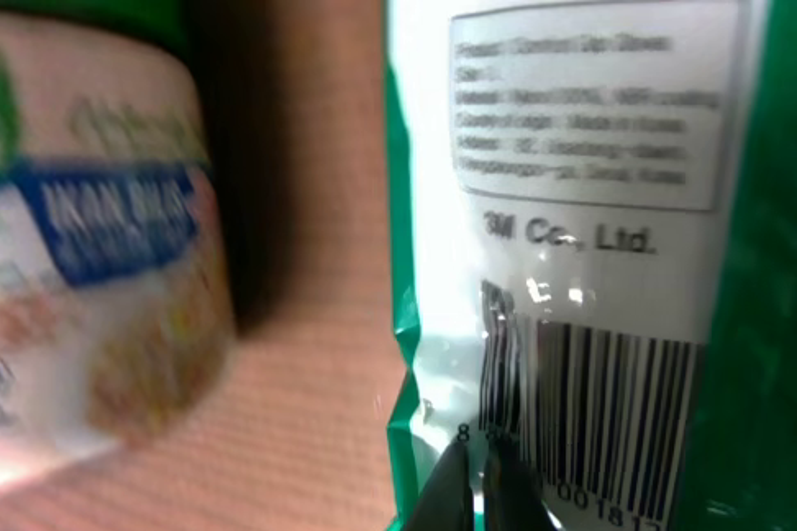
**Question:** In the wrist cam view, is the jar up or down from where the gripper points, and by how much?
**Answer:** 0.041 m up

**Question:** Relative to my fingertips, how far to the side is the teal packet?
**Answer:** 0.028 m to the right

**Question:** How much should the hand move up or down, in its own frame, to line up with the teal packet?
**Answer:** 0.057 m up

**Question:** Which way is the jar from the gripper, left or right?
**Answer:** left

